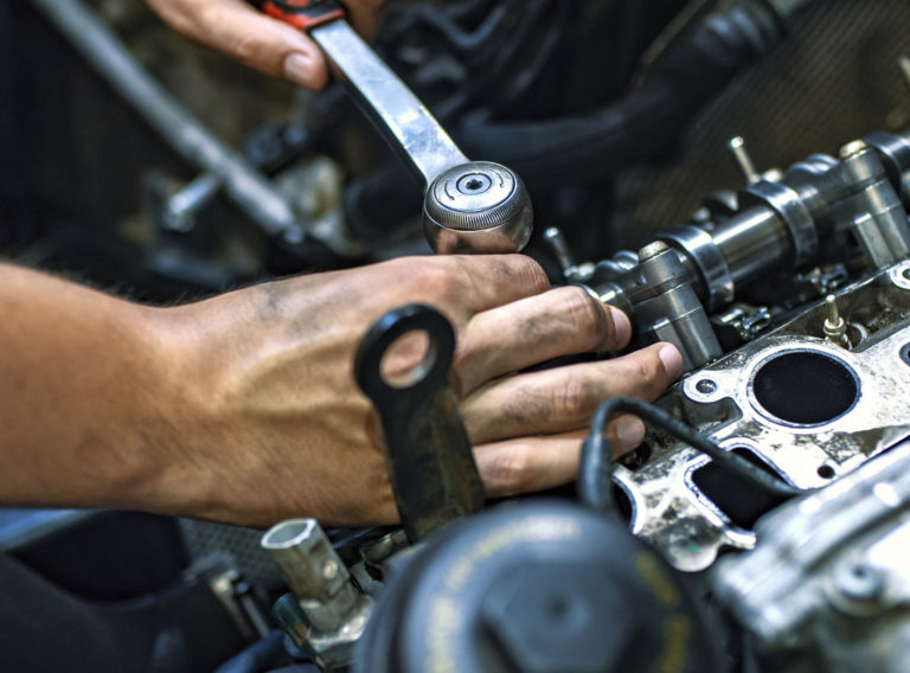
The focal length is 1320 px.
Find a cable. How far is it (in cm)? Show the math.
Pixel: (674, 428)
Opposite edges: (582, 447), (807, 492)
Apparent span = sqrt((807 - 582)^2 + (492 - 447)^2) = 229 px
Physical span: about 7.2 cm
Distance = focal length * physical span / apparent span = 1320 * 7.2 / 229 = 41.5 cm
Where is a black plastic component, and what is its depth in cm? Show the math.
Pixel: (534, 601)
Opposite edges: (378, 604), (691, 601)
Apparent span = sqrt((691 - 378)^2 + (604 - 601)^2) = 313 px
Physical span: about 8.0 cm
Distance = focal length * physical span / apparent span = 1320 * 8.0 / 313 = 33.7 cm
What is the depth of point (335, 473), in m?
0.469
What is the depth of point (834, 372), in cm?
48.5
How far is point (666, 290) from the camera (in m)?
0.505
